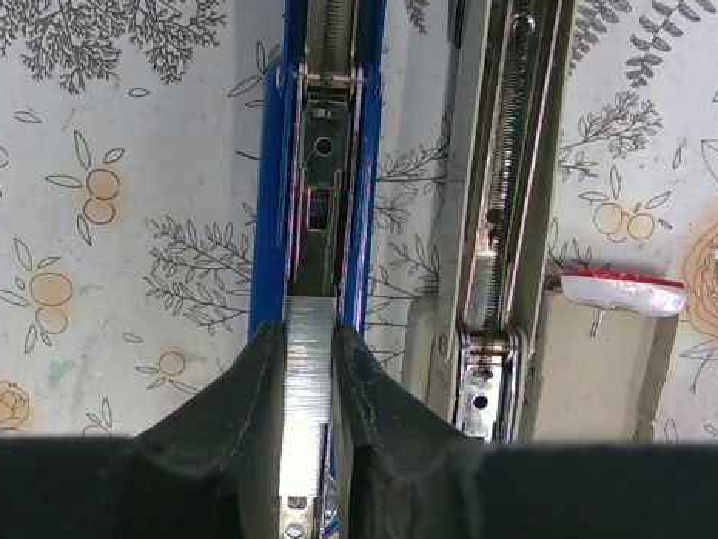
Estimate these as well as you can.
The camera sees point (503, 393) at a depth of 16.8 cm.
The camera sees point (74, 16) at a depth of 15.8 cm.
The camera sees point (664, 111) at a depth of 18.0 cm.
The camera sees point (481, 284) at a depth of 15.9 cm.
